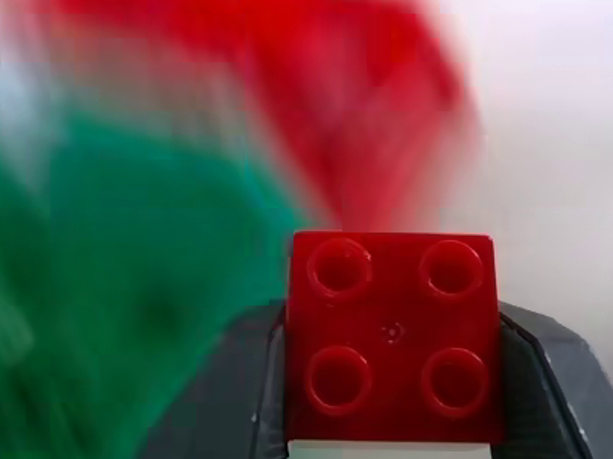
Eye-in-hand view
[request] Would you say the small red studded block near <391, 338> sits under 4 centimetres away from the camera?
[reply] No.
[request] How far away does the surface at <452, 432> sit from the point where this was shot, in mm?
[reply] Maybe 82 millimetres.
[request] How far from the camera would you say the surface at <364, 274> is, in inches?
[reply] It's roughly 3.6 inches from the lens.
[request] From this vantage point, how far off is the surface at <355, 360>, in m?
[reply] About 0.086 metres.
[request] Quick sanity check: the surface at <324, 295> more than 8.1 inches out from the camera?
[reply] No.
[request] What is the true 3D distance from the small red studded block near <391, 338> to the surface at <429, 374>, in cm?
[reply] It's about 0.8 centimetres.
